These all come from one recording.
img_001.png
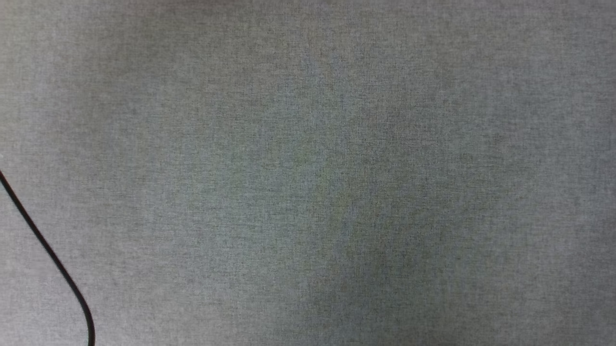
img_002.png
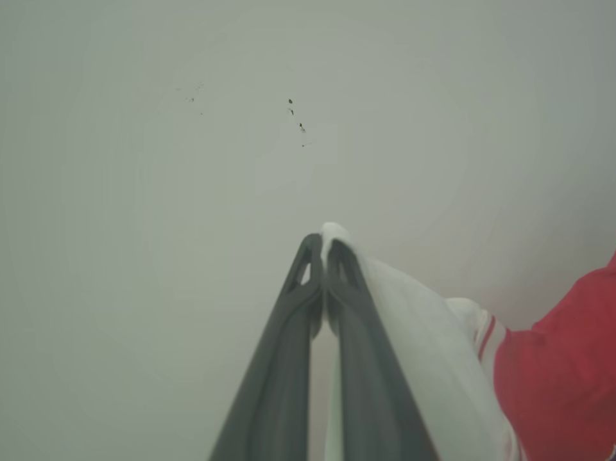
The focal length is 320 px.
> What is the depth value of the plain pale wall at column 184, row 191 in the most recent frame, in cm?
37.2 centimeters
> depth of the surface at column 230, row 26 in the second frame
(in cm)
36.6 centimeters
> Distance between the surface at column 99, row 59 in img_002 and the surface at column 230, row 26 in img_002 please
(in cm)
15.0 centimeters
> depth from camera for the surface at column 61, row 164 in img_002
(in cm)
35.6 centimeters
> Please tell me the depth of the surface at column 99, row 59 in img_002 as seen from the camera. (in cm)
35.6 centimeters
